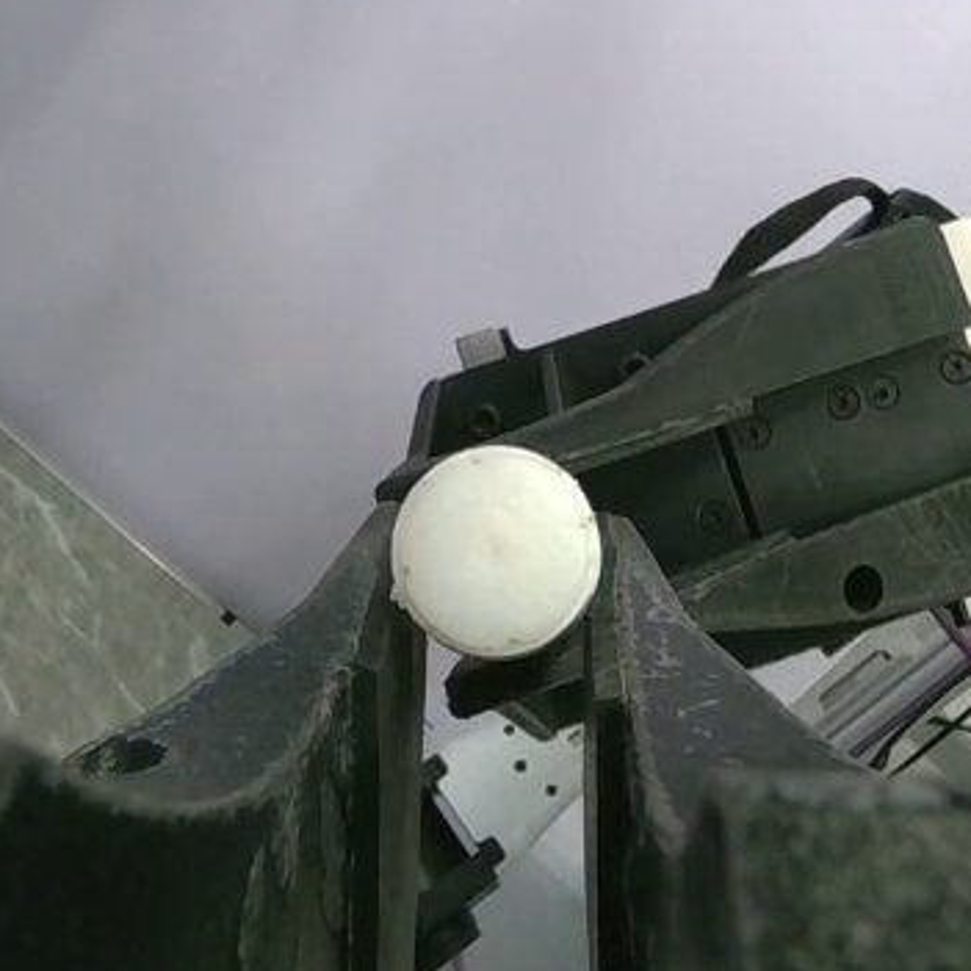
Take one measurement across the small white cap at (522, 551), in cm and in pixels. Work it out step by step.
Real size ≈ 1.8 cm
Opposite edges: (391, 551), (598, 551)
Size in the image = 598 − 391 = 207 px
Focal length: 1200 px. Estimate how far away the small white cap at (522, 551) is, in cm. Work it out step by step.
Distance = focal length × real size ÷ size in the image = 1200 × 1.8 ÷ 207 = 10.4 cm
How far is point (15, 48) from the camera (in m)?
0.770
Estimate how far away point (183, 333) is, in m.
0.821
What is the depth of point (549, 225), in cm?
79.4
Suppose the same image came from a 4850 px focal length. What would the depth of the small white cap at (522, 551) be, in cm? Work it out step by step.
Distance = focal length × real size ÷ size in the image = 4850 × 1.8 ÷ 207 = 42.2 cm
